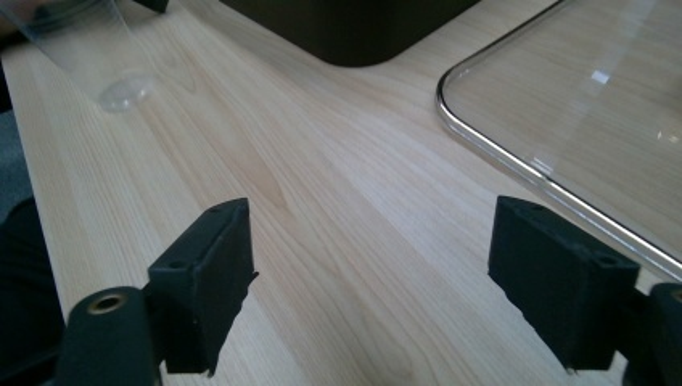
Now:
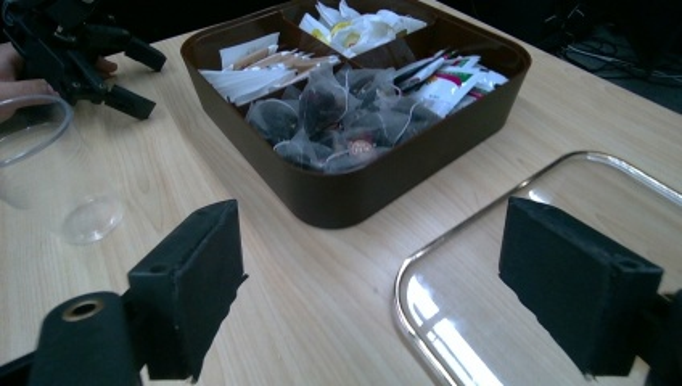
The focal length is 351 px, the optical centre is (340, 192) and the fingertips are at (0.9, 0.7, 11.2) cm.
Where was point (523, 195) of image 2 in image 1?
[553, 15]
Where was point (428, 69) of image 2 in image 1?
out of view
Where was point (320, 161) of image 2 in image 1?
out of view
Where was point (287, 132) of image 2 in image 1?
out of view
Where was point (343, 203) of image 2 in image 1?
[375, 32]
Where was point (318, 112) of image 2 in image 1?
out of view
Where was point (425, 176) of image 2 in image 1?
[453, 15]
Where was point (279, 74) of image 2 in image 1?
out of view
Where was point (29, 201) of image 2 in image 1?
[71, 64]
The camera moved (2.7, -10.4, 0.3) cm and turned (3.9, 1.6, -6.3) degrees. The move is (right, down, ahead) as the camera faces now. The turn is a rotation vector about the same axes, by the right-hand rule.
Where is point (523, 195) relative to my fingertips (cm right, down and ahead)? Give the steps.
In image 1: (553, 15)
Lens distortion: small
With the camera's turn undone = (553, 15) rotated by (-3.9, -1.6, 6.3) degrees = (550, 69)
Parallax in y = 69 - 195 = -126 px
Pixels from centre = 69 - 192 = -123 px
Depth = (focal length · move down - pixels from centre · move ahead) / parallax = (351 · (-10.4) - (-123) · 0.3) / (-126) = (-3650.4 - (-36.9)) / (-126) = -3613.5 / (-126) = 28.7 cm
Right of the camera = (x - centre x) · depth / focal length = (523 - 340) · 28.7 / 351 = 15.0 cm
Down from the camera = (y - centre y) · depth / focal length = (195 - 192) · 28.7 / 351 = 0.2 cm
Offset = (right, down, depth) - fingertips = (15.0, 0.2, 28.7) - (0.9, 0.7, 11.2) = (14.1, -0.5, 17.5) cm
Between the fingers? no
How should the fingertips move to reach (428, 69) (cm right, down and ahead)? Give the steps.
In image 1: out of view, so can't triangulate
Depth ≈ 32.0 cm
Right of the camera = (x - centre x) · depth / focal length = (428 - 340) · 32.0 / 351 = 8.0 cm
Down from the camera = (y - centre y) · depth / focal length = (69 - 192) · 32.0 / 351 = -11.2 cm
Offset = (right, down, depth) - fingertips = (8.0, -11.2, 32.0) - (0.9, 0.7, 11.2) = (7.1, -11.9, 20.8) cm
Between the fingers? no
